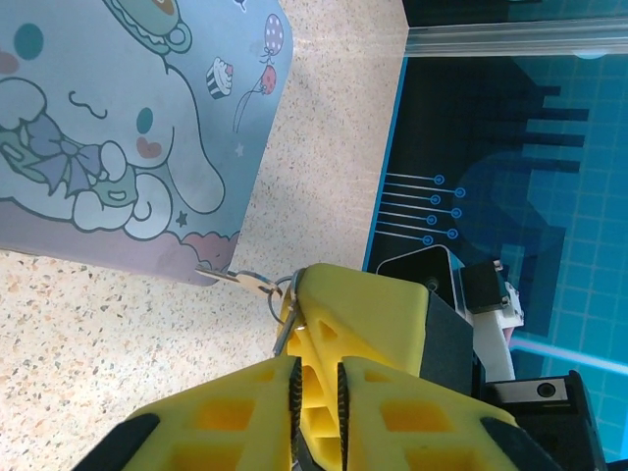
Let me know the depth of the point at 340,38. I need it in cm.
about 42.0 cm

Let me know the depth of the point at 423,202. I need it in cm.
about 69.2 cm

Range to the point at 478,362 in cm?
about 14.5 cm

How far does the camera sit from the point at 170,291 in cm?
about 24.4 cm

